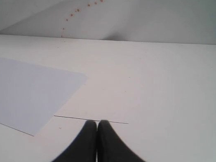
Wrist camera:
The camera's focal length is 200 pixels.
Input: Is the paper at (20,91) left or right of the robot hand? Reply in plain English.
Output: Should be left.
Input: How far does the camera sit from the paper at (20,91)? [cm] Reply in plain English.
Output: I'd say 45.5cm.
